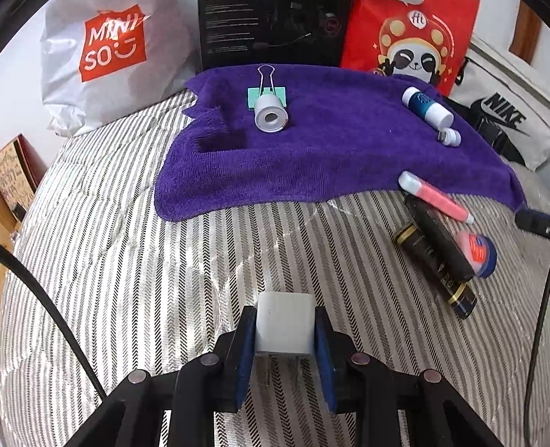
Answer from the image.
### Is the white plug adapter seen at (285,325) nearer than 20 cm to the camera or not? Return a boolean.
true

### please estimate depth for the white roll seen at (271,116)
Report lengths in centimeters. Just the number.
20.5

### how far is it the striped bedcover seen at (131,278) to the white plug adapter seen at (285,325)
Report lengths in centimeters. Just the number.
10.4

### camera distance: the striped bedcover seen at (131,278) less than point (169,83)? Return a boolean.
true

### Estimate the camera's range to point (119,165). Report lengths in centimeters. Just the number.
20.2

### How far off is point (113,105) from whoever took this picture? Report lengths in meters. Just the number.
0.236

